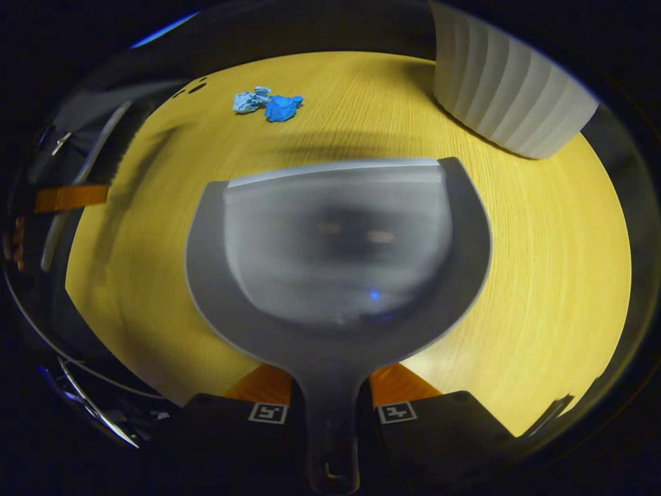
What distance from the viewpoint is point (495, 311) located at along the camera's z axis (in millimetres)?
122

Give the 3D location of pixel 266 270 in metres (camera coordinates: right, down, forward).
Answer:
(-0.045, 0.018, 0.150)

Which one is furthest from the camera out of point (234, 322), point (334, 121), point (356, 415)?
point (334, 121)

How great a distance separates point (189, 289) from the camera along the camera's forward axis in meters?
0.11

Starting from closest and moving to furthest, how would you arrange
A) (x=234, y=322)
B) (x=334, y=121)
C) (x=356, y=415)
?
1. (x=356, y=415)
2. (x=234, y=322)
3. (x=334, y=121)

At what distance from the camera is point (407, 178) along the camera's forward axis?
150 millimetres

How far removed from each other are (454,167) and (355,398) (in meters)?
0.18

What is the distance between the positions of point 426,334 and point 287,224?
12.3cm

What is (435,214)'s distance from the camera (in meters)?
0.14

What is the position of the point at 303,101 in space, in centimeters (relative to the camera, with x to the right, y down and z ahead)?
(-3.1, -20.2, 21.0)

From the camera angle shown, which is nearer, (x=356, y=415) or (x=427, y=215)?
(x=356, y=415)

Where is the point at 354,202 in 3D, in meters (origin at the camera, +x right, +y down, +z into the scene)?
(0.017, -0.037, 0.153)

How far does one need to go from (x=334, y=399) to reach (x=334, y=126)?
0.798 feet

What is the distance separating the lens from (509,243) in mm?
133

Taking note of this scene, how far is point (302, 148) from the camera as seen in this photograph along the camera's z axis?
0.606 ft

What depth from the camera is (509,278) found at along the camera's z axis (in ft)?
0.41

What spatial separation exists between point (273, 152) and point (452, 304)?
20.3cm

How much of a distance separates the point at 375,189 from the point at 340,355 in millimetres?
127

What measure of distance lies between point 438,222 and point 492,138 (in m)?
0.14

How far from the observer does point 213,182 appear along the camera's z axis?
0.528ft

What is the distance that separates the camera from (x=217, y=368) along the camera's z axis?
0.452 feet

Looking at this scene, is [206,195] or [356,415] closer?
[356,415]

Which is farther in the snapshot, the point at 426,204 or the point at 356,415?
the point at 426,204
